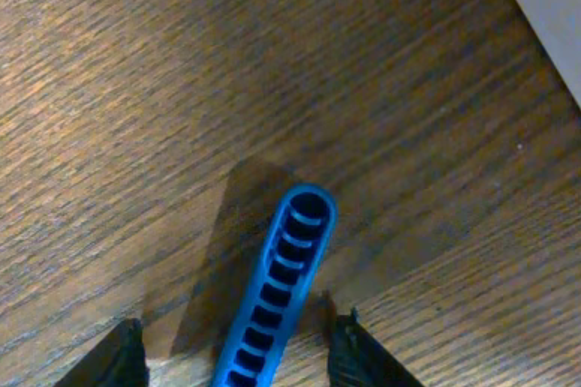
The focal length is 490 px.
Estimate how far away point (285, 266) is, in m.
0.093
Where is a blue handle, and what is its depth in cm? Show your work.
Position in the image: (304, 221)
Edges: (240, 308), (294, 329)
Size in pixels = √((294 - 240)² + (329 - 308)²) = 58 px
Actual size ≈ 1.1 cm
Distance from the camera = focal length · actual size / size in pixels = 490 · 1.1 / 58 = 9.3 cm
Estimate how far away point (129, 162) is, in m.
0.102
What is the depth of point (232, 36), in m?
0.100
